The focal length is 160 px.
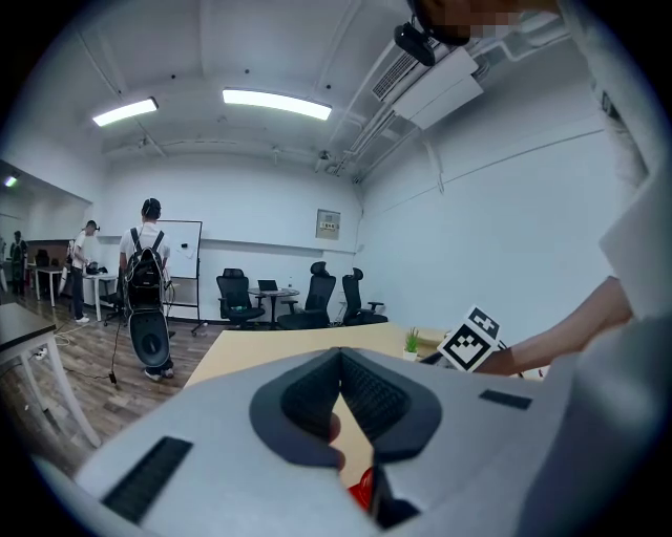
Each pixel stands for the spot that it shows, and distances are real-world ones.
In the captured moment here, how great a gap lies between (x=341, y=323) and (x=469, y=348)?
2835 millimetres

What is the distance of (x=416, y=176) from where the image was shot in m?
1.774

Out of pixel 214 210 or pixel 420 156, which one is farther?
pixel 214 210

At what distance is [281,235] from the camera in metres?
2.579

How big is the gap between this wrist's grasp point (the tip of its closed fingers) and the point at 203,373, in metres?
0.516

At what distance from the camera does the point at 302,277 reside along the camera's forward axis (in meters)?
2.793

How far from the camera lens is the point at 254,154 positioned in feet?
7.498

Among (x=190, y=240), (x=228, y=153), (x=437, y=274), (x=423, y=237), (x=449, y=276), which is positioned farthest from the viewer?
(x=228, y=153)

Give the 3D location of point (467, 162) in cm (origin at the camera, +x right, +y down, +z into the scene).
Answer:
(132.5, -108.2, 112.3)

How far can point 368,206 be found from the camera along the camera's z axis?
2.847 meters

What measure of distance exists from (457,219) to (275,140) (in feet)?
9.219

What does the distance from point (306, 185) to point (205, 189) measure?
1.795 m

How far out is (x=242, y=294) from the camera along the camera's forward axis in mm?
2241

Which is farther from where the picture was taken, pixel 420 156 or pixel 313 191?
pixel 313 191

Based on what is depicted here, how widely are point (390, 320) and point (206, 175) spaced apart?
12.636ft

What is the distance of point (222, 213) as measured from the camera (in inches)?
86.79

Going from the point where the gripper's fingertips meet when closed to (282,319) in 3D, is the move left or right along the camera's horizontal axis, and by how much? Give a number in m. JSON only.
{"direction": "left", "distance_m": 0.647}

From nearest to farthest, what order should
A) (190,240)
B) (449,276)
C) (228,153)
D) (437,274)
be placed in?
(449,276) → (437,274) → (190,240) → (228,153)

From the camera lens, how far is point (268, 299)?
8.385ft

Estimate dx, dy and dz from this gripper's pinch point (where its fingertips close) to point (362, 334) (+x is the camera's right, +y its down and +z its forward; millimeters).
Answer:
(136, 293, 691)

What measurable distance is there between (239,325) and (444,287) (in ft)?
8.700

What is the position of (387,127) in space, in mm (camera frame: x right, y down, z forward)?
(738, -2017, 1727)

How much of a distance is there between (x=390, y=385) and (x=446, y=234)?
1.819 meters

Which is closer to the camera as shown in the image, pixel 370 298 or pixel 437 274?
pixel 437 274

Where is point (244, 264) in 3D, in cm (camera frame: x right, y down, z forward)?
(-153.8, -7.6, 243.4)

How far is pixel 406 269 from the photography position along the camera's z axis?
1.937 m

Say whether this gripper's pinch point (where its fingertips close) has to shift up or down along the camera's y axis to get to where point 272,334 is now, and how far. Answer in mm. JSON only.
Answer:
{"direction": "down", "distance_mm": 263}
